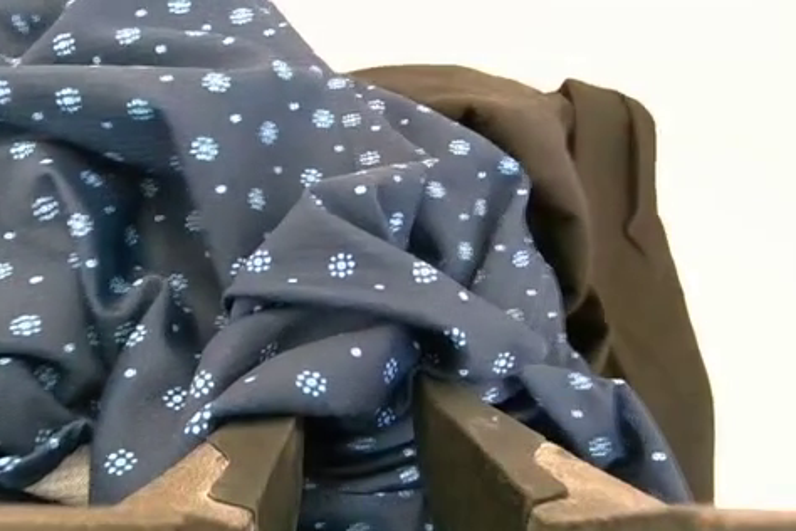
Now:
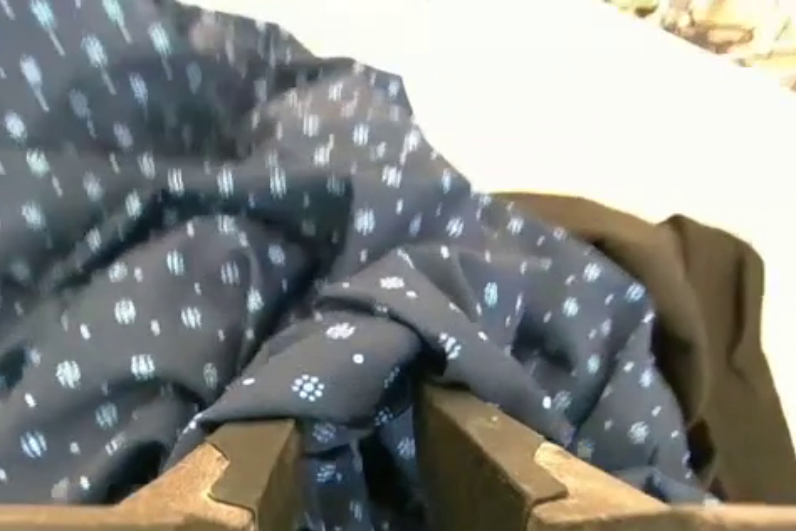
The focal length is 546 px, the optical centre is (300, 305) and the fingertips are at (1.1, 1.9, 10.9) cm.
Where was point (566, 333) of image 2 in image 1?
[434, 220]
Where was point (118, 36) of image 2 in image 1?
out of view
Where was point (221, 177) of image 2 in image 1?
out of view
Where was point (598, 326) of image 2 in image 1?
[470, 209]
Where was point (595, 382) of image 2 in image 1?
[468, 268]
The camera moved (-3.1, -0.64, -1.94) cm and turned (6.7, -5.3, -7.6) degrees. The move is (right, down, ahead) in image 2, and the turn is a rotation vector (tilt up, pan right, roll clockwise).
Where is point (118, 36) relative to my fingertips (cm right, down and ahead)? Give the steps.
In image 1: out of view, so can't triangulate
Depth ~ 16.4 cm
Right of the camera = (x - centre x) * depth / focal length = (118 - 300) * 16.4 / 546 = -5.5 cm
Down from the camera = (y - centre y) * depth / focal length = (36 - 305) * 16.4 / 546 = -8.1 cm
From the fingertips = (right, down, depth) - fingertips = (-5.5, -8.1, 16.4) - (1.1, 1.9, 10.9) = (-6.6, -10.0, 5.5) cm
Would closing now pinch that exact spot? no
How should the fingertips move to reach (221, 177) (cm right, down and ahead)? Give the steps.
In image 1: out of view, so can't triangulate
Depth ~ 14.2 cm
Right of the camera = (x - centre x) * depth / focal length = (221 - 300) * 14.2 / 546 = -2.1 cm
Down from the camera = (y - centre y) * depth / focal length = (177 - 305) * 14.2 / 546 = -3.3 cm
From the fingertips = (right, down, depth) - fingertips = (-2.1, -3.3, 14.2) - (1.1, 1.9, 10.9) = (-3.2, -5.2, 3.3) cm
Would closing now pinch that exact spot? no
